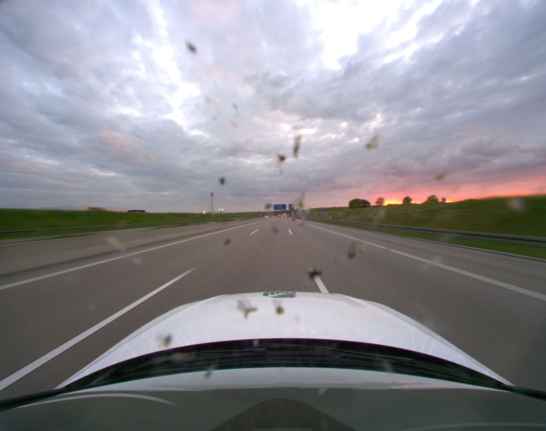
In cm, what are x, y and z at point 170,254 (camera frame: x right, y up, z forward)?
(-427, -162, 822)

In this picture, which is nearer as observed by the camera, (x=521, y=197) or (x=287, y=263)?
(x=287, y=263)

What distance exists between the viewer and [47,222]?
87.7 ft

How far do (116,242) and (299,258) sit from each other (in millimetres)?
8495

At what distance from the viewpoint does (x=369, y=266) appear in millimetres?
5968

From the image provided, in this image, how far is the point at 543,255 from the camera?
677cm

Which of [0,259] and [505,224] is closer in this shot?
[0,259]

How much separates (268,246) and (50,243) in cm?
777

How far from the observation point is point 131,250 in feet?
30.5

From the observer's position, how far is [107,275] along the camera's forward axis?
17.8 feet

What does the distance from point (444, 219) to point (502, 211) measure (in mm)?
3326

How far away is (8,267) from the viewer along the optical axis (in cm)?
560

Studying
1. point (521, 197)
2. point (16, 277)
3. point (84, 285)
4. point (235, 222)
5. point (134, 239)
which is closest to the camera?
point (84, 285)

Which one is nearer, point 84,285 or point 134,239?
point 84,285

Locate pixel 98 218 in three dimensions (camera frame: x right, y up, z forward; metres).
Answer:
(-30.25, -0.69, 34.59)

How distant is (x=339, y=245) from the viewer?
33.2 ft

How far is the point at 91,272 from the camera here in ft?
18.7

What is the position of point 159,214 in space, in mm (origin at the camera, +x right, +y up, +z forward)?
(-31349, -60, 54754)

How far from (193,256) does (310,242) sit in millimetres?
6347

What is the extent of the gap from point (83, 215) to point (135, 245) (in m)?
32.9

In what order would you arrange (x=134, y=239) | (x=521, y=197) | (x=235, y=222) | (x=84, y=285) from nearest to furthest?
(x=84, y=285)
(x=134, y=239)
(x=521, y=197)
(x=235, y=222)

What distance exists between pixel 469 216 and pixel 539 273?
431 inches

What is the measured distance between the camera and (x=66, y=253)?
7.16 meters
